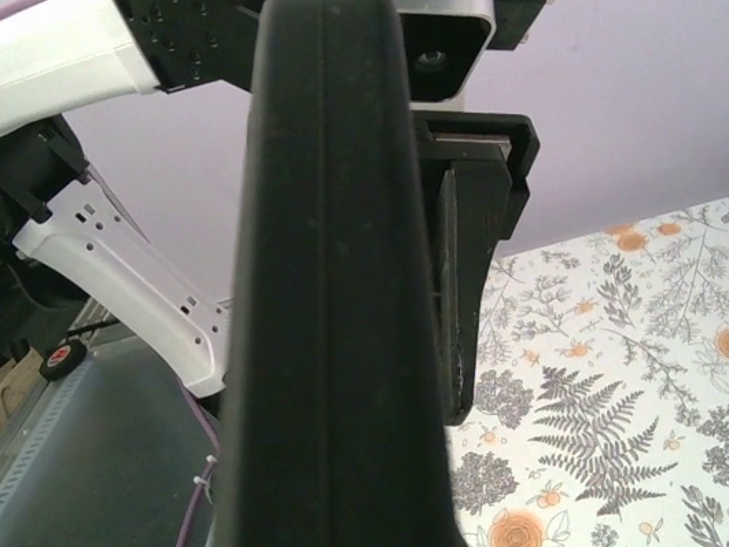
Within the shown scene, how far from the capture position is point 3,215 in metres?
0.387

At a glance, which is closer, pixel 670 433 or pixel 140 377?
pixel 670 433

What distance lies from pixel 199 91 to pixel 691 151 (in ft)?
1.852

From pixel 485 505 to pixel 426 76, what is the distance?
0.405 metres

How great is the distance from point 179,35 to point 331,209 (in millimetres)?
233

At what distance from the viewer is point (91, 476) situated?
69.9 cm

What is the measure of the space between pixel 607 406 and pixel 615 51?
1.184ft

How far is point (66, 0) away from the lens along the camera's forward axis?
281 millimetres

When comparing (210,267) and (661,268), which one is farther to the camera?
(210,267)

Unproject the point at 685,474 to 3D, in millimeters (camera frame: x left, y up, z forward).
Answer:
(-234, -147, 436)

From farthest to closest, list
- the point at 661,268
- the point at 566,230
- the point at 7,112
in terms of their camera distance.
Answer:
the point at 566,230, the point at 661,268, the point at 7,112

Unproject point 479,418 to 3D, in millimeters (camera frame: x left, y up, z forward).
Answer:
(-106, -134, 548)

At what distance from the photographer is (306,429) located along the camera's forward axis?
0.053 metres

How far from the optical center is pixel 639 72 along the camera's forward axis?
62.8 centimetres

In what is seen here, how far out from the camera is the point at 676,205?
0.714 metres

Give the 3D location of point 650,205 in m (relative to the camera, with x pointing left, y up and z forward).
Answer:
(-0.340, 0.081, 0.717)

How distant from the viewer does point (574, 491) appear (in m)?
0.459

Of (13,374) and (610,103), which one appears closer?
(610,103)

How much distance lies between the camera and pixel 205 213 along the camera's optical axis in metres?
0.792

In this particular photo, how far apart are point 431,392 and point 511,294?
2.048 ft

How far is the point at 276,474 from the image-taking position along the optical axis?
0.051 meters

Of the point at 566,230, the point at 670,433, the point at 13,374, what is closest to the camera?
the point at 670,433

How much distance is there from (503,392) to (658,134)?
34.5 centimetres
